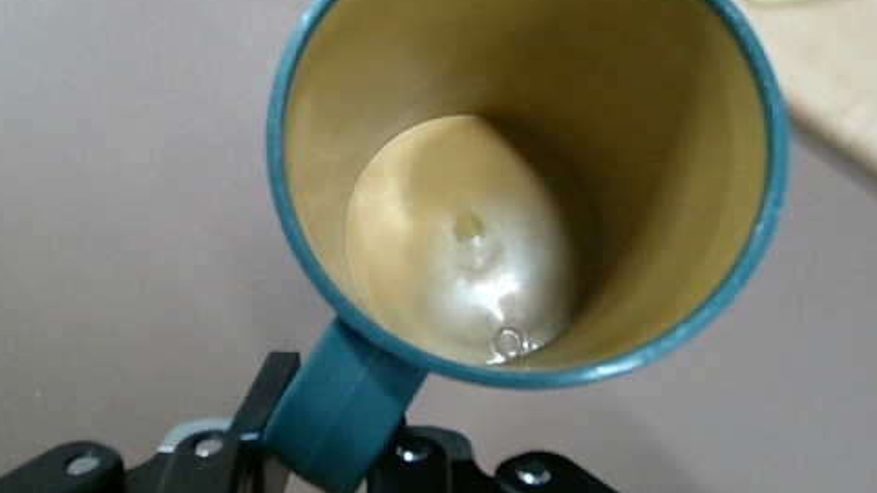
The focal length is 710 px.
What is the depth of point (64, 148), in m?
0.417
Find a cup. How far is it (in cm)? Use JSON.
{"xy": [528, 119], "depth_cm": 17.9}
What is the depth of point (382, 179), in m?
0.182
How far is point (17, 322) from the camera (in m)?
0.371
